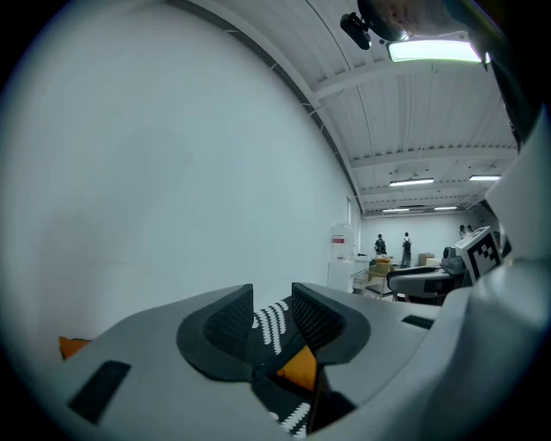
**Question:** Could you work out the distance between point (x=187, y=277) and point (x=305, y=102) in meters?
**Answer:** 1.961

**Question:** Which sits closer to the camera, point (x=296, y=128) or point (x=381, y=206), in this frame?
**Answer:** point (x=296, y=128)

**Question:** Which is farther away in this picture, point (x=353, y=149) or point (x=187, y=277)?
**Answer:** point (x=353, y=149)

**Question:** Determine whether point (x=305, y=102) is positioned at a distance of less than 0.81m from the camera. (Y/N)
**Answer:** N

**Question:** Point (x=178, y=208) and point (x=296, y=128): distance in meters?
**Answer:** 1.197

**Question:** Report the point-to-point distance between point (x=353, y=149) and point (x=381, y=206). In meters, please.
**Answer:** 3.320

